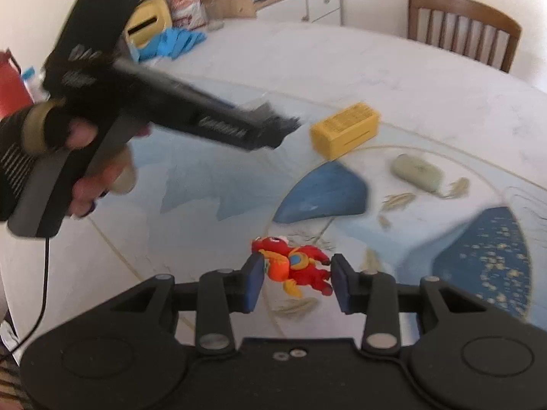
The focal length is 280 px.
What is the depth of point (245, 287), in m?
0.095
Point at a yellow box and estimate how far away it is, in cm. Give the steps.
Position in the image: (354, 125)
Edges: (313, 147), (379, 114)
Size in the image = √((379 − 313)² + (147 − 114)²) = 74 px
Real size ≈ 8.1 cm
Distance = focal length × real size ÷ size in the image = 280 × 8.1 ÷ 74 = 30.6 cm
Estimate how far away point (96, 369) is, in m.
0.038
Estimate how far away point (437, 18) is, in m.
0.861
